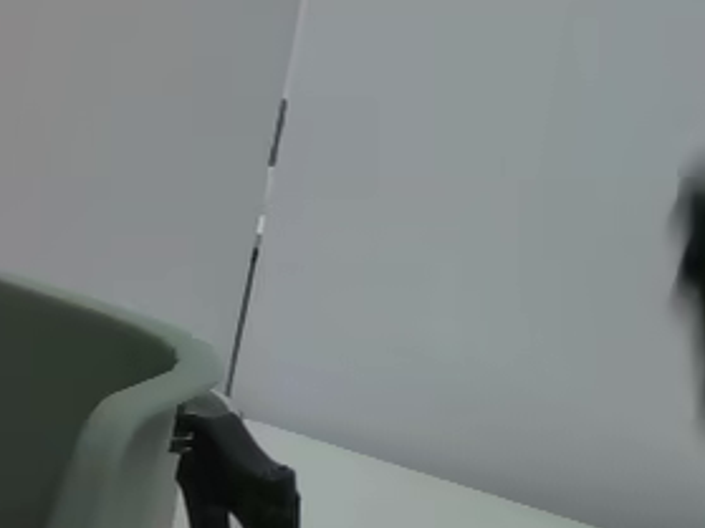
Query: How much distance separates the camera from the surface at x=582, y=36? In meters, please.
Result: 0.902 m.
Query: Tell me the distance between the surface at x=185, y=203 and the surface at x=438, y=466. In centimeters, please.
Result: 23.2 cm.
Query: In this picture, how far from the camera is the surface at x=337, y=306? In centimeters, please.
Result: 96.7 cm.
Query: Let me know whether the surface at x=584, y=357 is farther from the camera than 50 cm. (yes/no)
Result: Yes.
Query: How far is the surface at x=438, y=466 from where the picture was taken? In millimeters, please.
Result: 957 mm.
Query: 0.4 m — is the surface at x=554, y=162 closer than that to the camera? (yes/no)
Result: No.
